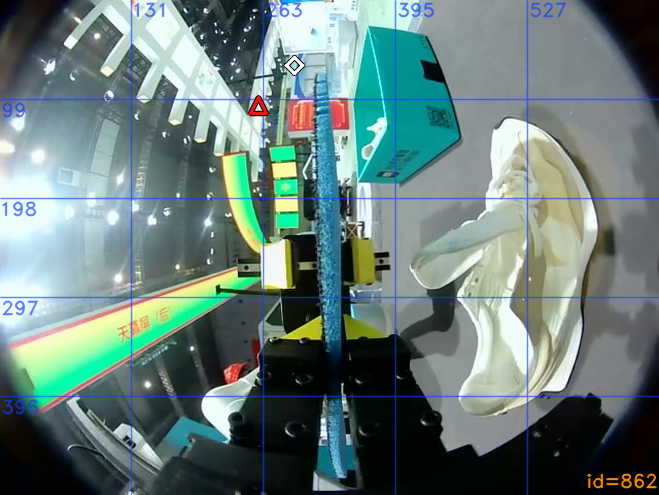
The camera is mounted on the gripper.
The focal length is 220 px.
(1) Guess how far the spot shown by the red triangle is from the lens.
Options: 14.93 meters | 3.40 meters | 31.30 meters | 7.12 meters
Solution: 7.12 meters
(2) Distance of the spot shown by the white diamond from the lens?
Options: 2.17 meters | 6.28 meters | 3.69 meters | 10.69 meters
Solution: 6.28 meters
